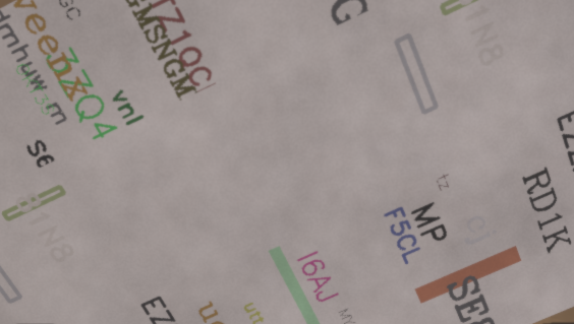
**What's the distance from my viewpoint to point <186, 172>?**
Looks like 20.4 centimeters.

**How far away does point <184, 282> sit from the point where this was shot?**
Around 21.8 centimeters.

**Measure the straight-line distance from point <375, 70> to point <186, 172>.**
Looks like 8.2 centimeters.

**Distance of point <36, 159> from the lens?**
Approximately 19.9 centimeters.

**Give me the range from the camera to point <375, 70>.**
Roughly 19.6 centimeters from the viewpoint.

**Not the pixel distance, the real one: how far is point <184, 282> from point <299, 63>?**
Just about 10.1 centimeters.

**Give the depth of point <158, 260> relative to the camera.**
I'd estimate 21.4 centimeters.

